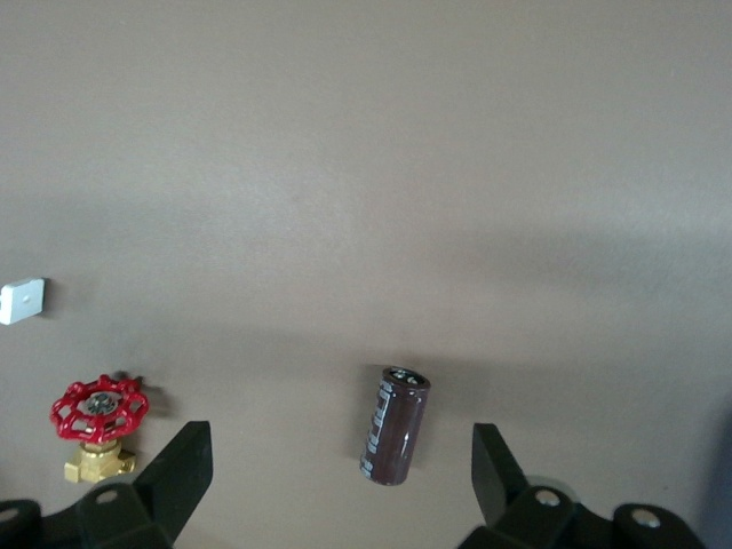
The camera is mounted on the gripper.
how far between the red valve located at (x=98, y=413) and the brown electrolytic capacitor located at (x=395, y=427)
In cm, please.
Answer:
17.6 cm
I'm curious how wide the brown electrolytic capacitor is. In cm, please.
Answer:
2.7 cm
How long is the brown electrolytic capacitor from one end to the other in cm?
Answer:
6.7 cm
In this picture, how far from the camera is the brown electrolytic capacitor in cm?
Answer:
24.9 cm
At what distance from the camera does the red valve appear in cm?
Answer:
26.2 cm
